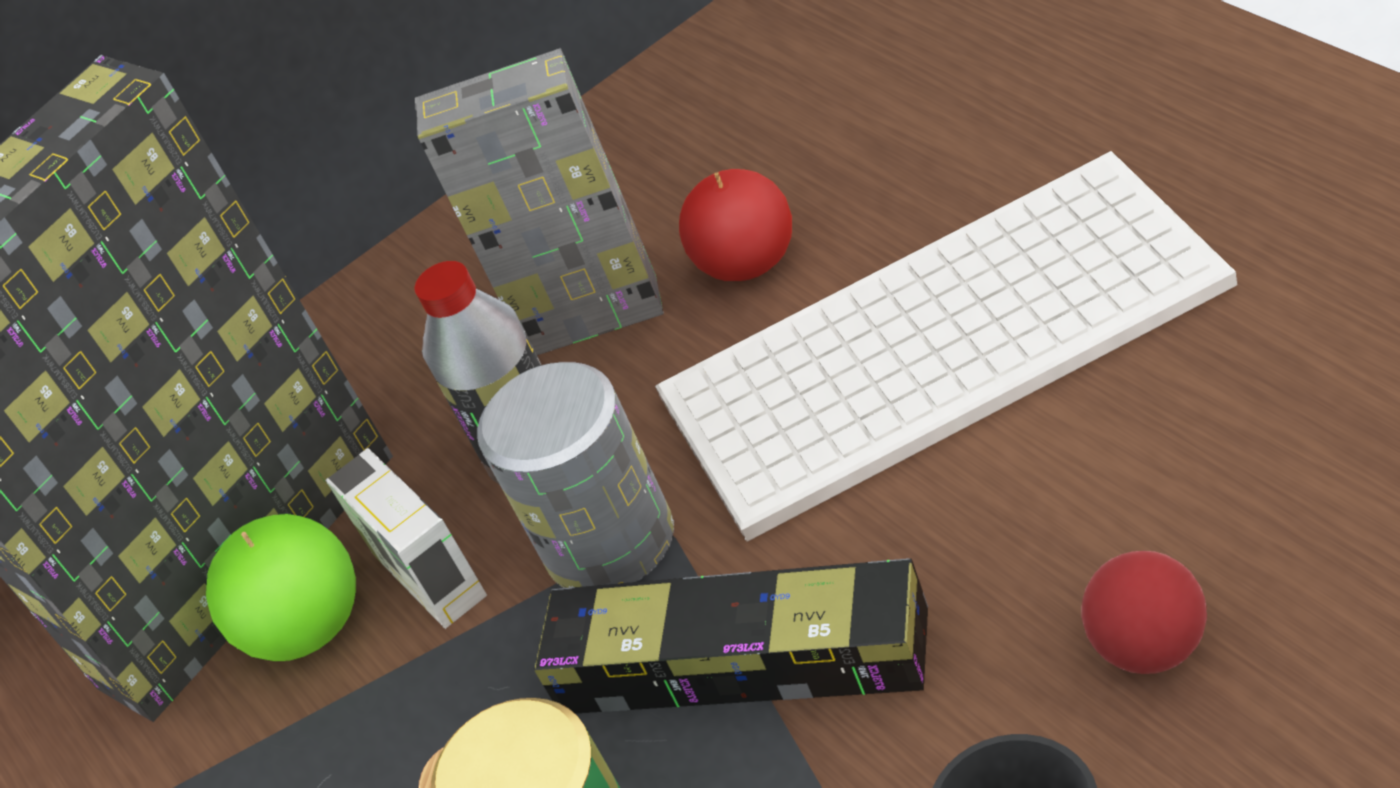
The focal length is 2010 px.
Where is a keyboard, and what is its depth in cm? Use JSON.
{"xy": [939, 341], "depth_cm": 110.7}
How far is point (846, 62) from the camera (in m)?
1.331
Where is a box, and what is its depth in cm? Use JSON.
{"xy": [539, 201], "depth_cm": 114.1}
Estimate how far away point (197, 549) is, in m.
1.095
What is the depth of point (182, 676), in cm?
111.2
